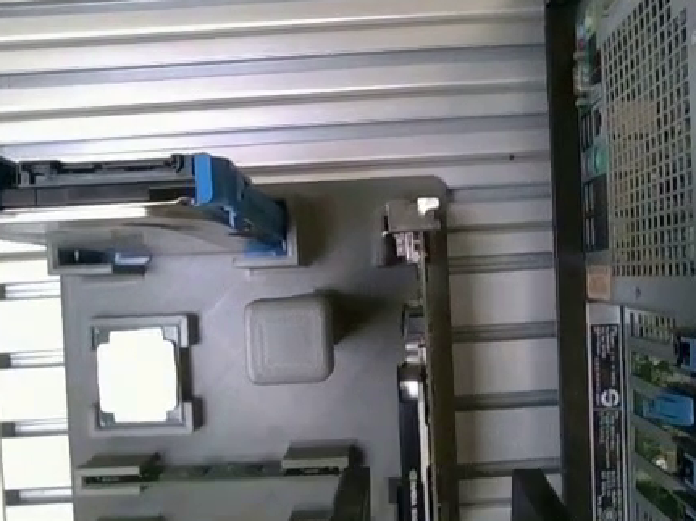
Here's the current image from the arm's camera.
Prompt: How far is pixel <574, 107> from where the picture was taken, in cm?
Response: 33.8 centimeters

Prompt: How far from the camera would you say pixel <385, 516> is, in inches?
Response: 13.7 inches

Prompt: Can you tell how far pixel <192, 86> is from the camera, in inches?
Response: 14.8 inches

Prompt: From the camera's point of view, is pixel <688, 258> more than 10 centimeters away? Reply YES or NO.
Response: YES

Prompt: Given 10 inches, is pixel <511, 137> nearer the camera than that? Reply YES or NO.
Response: NO

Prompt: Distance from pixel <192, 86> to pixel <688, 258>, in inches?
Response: 11.0 inches

